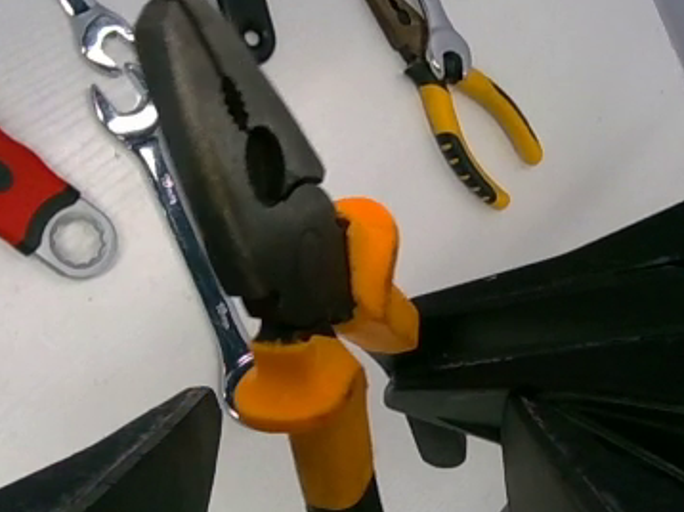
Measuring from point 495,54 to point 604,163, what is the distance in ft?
0.360

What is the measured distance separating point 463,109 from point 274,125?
13.76 inches

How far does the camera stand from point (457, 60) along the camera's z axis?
0.409m

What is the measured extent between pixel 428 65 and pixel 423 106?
0.023 metres

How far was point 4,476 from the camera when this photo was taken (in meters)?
0.298

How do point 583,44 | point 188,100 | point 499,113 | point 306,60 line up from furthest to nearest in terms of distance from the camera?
point 583,44 → point 499,113 → point 306,60 → point 188,100

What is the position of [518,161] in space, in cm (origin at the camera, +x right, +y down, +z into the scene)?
(10.7, -5.7, 45.1)

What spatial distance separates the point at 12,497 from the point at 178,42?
0.057m

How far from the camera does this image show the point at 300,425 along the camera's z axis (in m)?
0.108

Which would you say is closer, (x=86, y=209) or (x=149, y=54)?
(x=149, y=54)

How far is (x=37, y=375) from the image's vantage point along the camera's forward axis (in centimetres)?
30.7

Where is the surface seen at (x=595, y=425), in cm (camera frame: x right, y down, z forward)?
(4.7, 3.1, 13.5)

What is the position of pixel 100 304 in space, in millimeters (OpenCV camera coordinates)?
(-102, 21, 322)

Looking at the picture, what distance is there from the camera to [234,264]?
9.3cm

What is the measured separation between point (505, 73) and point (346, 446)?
1.218 feet

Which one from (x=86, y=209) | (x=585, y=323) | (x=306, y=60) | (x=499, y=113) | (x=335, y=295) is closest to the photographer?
(x=335, y=295)

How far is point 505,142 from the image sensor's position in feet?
1.463

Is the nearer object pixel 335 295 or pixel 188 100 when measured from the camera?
pixel 188 100

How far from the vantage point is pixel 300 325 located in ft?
0.351

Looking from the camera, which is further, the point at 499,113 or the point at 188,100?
the point at 499,113

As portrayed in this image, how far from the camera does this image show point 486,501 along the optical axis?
1.395 feet

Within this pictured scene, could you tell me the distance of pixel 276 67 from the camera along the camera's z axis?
37.1cm

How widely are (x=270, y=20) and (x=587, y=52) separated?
0.226 metres
